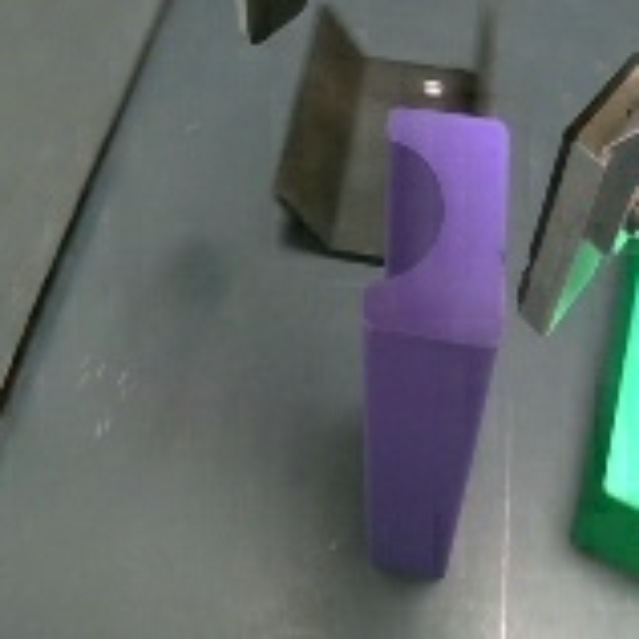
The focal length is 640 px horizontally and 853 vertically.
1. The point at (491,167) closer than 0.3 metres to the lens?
Yes
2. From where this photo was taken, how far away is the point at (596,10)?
~0.421 metres
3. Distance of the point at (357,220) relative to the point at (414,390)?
~0.188 metres
